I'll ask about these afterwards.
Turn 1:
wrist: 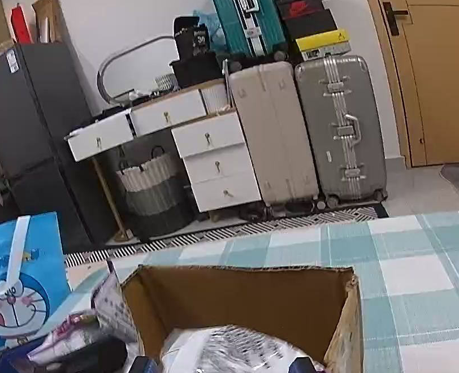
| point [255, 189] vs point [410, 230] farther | point [255, 189] |
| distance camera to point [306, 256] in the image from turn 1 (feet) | 1.6 |
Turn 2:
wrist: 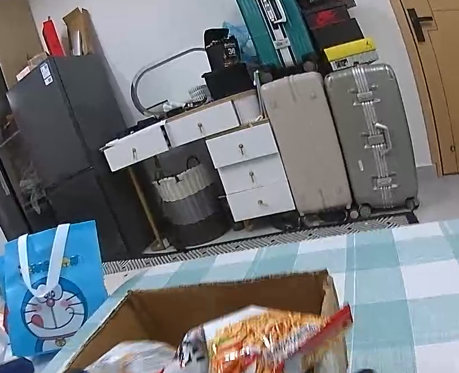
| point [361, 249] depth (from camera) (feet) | 1.7 |
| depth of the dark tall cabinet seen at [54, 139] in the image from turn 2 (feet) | 8.5 |
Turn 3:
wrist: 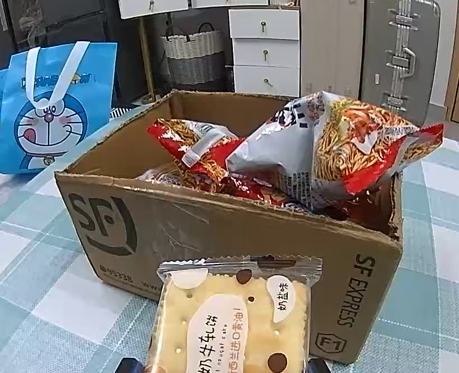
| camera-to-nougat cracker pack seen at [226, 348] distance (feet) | 0.4 |
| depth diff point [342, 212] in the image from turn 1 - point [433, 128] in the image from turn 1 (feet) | -1.3 |
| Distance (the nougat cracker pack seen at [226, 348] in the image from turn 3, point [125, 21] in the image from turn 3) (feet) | 9.5 |
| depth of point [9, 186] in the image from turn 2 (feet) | 9.6 |
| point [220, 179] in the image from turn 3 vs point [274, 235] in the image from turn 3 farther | point [220, 179] in the image from turn 3 |
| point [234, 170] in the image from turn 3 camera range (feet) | 0.6 |
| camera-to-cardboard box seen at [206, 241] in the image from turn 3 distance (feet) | 0.6 |
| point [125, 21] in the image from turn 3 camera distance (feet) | 8.2 |
